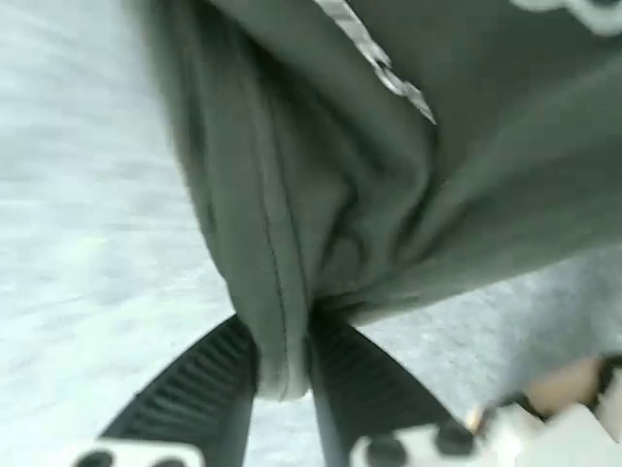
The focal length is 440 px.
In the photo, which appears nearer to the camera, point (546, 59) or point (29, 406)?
point (546, 59)

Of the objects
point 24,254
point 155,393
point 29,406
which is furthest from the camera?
point 29,406

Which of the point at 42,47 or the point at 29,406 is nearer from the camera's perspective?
the point at 42,47

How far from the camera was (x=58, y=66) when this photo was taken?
123mm

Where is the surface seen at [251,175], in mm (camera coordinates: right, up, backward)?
(-17, 17, -125)

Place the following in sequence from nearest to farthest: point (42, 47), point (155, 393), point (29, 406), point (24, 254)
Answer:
point (155, 393) < point (42, 47) < point (24, 254) < point (29, 406)

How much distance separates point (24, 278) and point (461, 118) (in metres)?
0.158

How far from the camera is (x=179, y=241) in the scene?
15.5 centimetres

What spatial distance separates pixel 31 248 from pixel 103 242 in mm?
24

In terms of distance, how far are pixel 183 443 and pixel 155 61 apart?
0.095 m

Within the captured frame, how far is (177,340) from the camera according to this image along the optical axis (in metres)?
0.176

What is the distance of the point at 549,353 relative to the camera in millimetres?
197

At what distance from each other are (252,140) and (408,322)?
10.1 centimetres

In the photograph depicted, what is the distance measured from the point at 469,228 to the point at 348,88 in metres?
0.059

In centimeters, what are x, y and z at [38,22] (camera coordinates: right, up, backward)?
(-7.2, 5.7, -11.7)

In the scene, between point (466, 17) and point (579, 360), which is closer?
point (466, 17)

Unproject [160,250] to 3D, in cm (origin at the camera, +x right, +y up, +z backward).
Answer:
(-5.3, -0.6, -15.7)

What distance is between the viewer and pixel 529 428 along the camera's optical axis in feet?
0.681

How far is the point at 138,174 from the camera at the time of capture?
142 mm

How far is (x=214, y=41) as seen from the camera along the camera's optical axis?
0.119m

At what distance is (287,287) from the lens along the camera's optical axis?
130 mm

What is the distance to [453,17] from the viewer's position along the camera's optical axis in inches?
4.89

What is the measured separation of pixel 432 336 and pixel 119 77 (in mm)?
149
